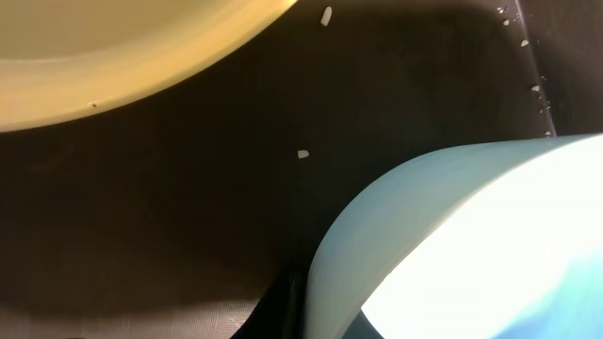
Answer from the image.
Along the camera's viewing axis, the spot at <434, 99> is 9.0 centimeters out.
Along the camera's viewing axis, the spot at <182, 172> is 8.0 centimeters out.
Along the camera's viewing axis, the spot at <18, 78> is 6.2 centimeters out.
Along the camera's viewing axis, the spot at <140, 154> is 7.7 centimeters out.
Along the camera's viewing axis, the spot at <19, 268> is 7.7 centimeters out.
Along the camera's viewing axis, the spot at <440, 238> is 9.8 centimeters out.
